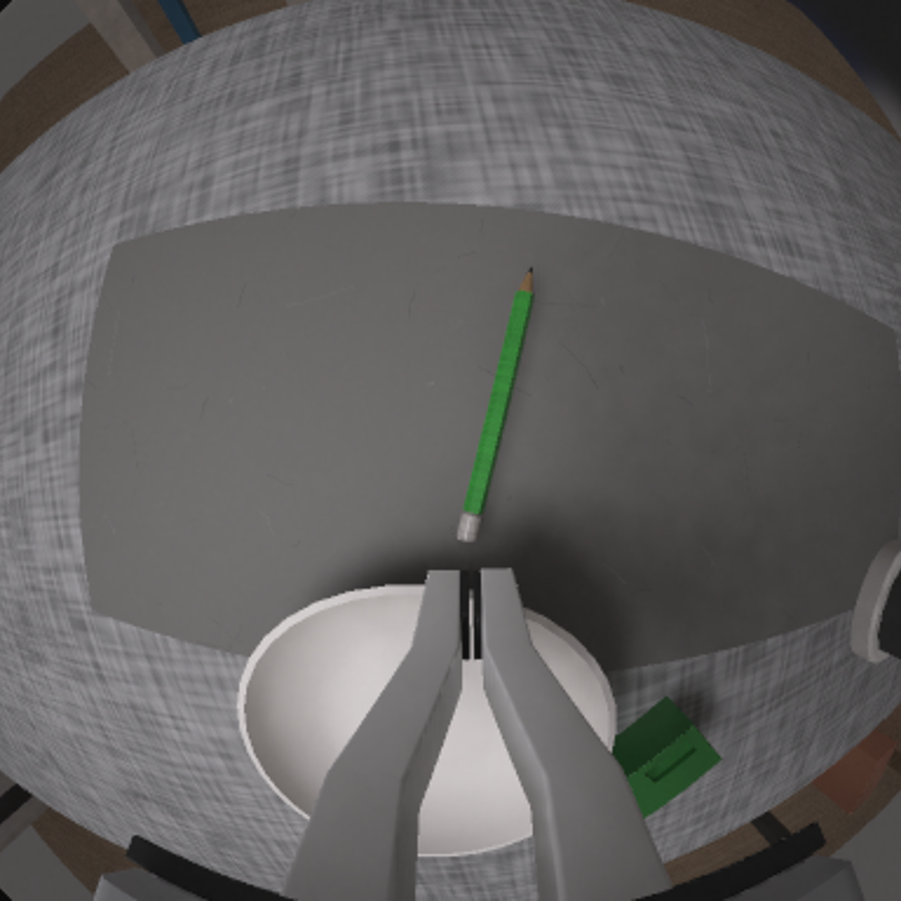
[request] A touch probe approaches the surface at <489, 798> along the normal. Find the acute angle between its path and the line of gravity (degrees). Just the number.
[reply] 36
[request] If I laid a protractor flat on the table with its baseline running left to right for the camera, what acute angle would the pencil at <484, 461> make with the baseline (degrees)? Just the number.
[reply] 76
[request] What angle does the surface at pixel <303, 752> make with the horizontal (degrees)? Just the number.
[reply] 39
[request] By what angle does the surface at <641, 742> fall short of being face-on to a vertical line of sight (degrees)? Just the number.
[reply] 90
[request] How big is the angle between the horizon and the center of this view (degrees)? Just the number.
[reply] 89
